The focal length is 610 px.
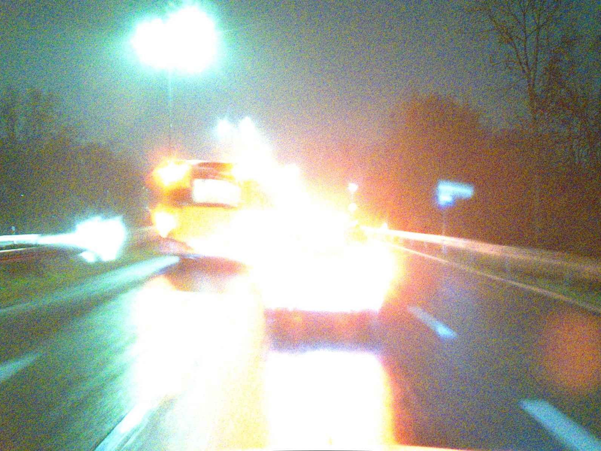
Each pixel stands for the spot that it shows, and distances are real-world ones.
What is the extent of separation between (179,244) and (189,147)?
13.5m

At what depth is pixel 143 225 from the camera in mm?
30580

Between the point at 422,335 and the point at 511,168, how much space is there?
27071mm

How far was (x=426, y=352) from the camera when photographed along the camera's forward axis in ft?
24.0

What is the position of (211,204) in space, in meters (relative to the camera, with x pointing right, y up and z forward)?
(-2.62, 0.60, 17.92)

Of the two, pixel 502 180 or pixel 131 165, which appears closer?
pixel 502 180

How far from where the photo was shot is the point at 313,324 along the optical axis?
8418 millimetres

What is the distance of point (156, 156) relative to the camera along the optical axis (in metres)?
30.6

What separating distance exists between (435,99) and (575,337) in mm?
34704

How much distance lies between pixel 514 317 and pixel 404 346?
3.22 meters

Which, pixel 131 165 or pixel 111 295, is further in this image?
pixel 131 165

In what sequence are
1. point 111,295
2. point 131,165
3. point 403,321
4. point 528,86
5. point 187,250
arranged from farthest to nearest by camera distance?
point 528,86
point 131,165
point 187,250
point 111,295
point 403,321

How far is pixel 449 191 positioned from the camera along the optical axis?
27.6 meters

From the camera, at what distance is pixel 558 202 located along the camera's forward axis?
74.6 ft

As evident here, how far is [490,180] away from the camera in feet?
90.2

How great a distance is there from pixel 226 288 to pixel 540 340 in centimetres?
1138

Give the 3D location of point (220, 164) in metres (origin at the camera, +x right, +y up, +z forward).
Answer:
(-2.36, 1.71, 17.91)

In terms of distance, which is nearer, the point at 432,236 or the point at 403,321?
the point at 403,321

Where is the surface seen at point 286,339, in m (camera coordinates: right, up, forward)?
(-0.19, -1.45, 8.13)

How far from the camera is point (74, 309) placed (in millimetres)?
10358

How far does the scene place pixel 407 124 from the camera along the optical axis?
39871 mm

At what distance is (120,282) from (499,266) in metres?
12.7

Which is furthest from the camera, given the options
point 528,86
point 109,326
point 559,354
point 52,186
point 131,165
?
point 52,186
